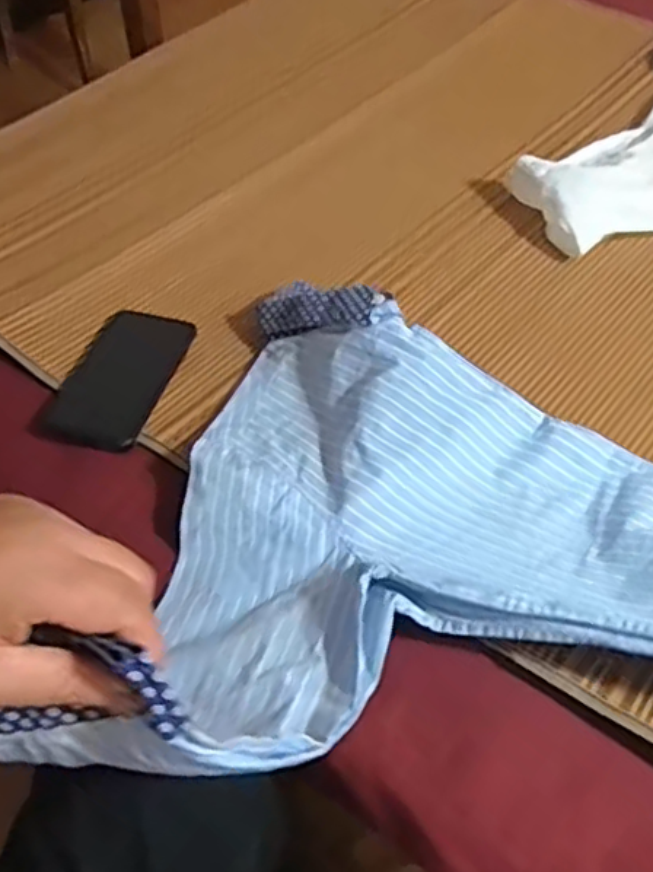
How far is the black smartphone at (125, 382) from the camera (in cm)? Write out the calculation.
Opposite edges: (152, 315), (75, 445)
Real span across the view ≈ 13.0 cm
Span in the image = sqrt((152 - 75)^2 + (445 - 315)^2) = 151 px
Focal length ≈ 850 px
Distance from the camera = focal length * real span / span in the image = 850 * 13.0 / 151 = 73.2 cm
